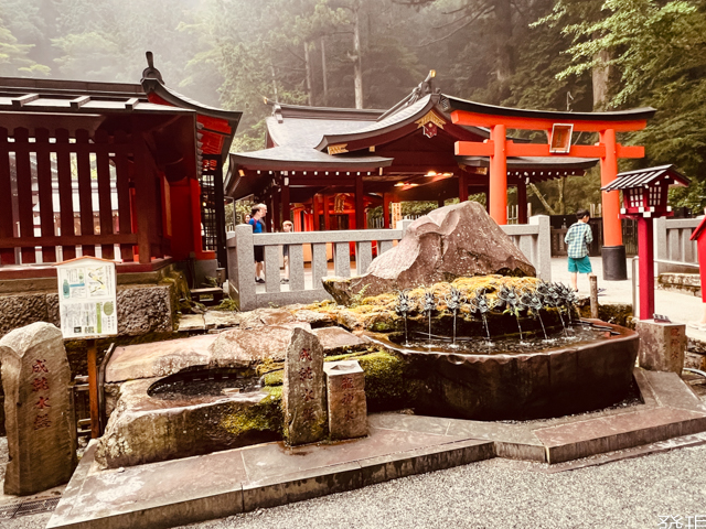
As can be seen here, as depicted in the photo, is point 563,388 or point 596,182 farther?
point 596,182

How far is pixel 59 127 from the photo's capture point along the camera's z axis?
4.53 metres

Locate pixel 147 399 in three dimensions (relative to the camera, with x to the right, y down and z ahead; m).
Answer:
(-1.51, 0.99, 3.07)

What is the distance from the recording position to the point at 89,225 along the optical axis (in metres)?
4.37

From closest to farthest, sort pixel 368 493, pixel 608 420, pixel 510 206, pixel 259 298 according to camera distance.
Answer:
pixel 368 493 → pixel 608 420 → pixel 259 298 → pixel 510 206

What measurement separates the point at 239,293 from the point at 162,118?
265cm

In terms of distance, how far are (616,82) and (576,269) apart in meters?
14.6

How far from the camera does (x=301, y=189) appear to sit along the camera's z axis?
1583cm

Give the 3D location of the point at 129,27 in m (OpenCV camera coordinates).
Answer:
(-22.62, -24.02, 41.56)

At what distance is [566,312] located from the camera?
453 cm

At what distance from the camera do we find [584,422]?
3.42 meters

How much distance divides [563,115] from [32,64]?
38.9 metres

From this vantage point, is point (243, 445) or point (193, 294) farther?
point (193, 294)

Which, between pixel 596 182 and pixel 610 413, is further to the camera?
pixel 596 182

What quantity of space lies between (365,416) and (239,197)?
15074 millimetres

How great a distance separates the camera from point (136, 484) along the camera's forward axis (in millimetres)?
2596

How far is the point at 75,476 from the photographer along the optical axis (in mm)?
2689

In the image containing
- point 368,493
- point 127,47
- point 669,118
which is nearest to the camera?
point 368,493

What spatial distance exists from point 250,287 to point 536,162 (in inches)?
415

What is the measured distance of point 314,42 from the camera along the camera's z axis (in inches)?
1172

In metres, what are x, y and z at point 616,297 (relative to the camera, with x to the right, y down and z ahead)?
(4.41, 0.54, 7.35)

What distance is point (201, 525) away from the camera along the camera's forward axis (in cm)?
245

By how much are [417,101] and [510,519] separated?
39.9 feet
